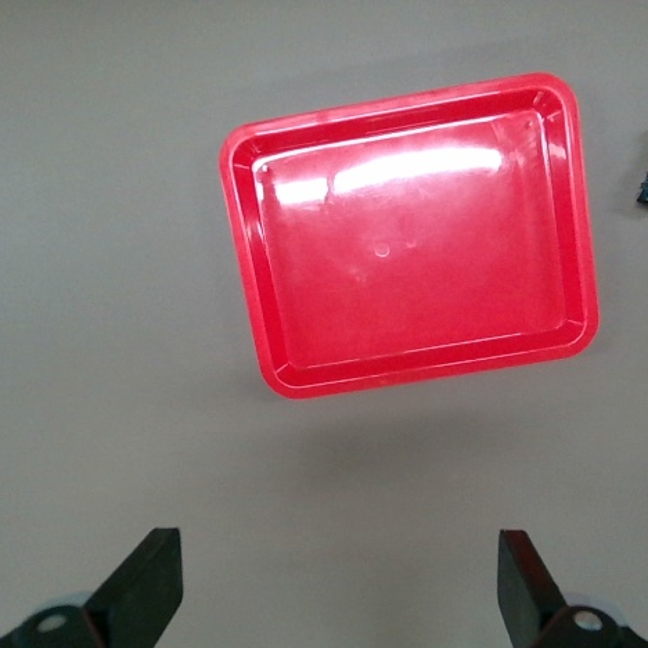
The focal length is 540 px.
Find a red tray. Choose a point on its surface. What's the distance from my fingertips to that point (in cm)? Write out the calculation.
Where the fingertips would meet: pixel (341, 541), depth ≈ 16.4 cm
Red tray: pixel (413, 227), depth ≈ 52.5 cm
Ahead = object depth - fingertip depth = 52.5 - 16.4 = 36.1 cm
Right of the fingertips ≈ 4.7 cm
Down from the fingertips ≈ -17.0 cm
Distance = sqrt(ahead^2 + right^2 + down^2) = sqrt(36.1^2 + 4.7^2 + (-17.0)^2) = 40.2 cm
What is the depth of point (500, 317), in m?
0.540
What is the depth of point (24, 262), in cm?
53.6
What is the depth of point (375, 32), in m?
0.498
